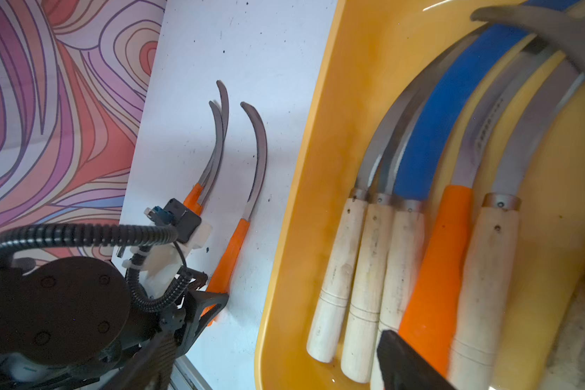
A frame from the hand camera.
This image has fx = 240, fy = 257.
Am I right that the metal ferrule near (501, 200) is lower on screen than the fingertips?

Nope.

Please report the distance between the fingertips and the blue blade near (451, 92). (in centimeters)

Around 20.3cm to the blue blade near (451, 92).

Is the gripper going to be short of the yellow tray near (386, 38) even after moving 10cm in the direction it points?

Yep.

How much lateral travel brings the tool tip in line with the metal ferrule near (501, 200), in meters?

0.136m to the right, approximately.

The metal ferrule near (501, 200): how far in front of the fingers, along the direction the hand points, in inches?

2.8in in the pointing direction.

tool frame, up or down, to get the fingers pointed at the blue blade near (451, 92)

In the gripper frame, the vertical direction toward the blue blade near (451, 92) is up.

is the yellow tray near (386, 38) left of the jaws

Nope.

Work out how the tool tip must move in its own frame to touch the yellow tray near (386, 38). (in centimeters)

Go 9.5cm to the right, 12.3cm up and 19.2cm forward.

